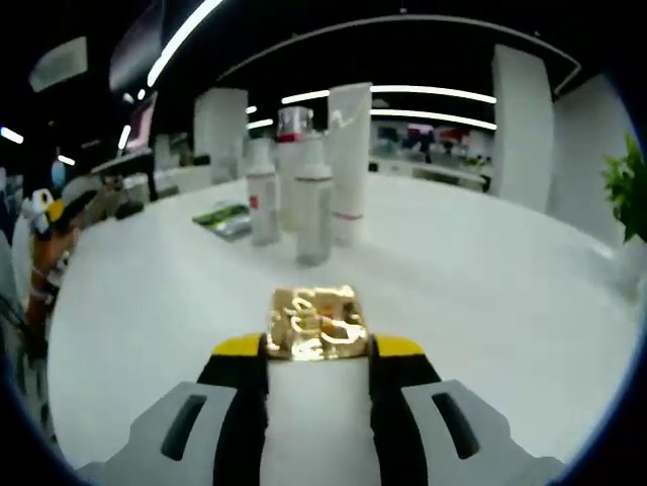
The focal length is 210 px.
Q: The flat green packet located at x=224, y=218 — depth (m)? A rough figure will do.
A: around 0.34 m
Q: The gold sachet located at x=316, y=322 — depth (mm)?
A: around 132 mm
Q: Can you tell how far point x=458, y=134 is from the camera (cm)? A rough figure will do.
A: around 377 cm
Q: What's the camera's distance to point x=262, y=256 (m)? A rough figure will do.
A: around 0.23 m
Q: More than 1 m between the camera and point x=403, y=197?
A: no
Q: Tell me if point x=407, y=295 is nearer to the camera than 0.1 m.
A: no
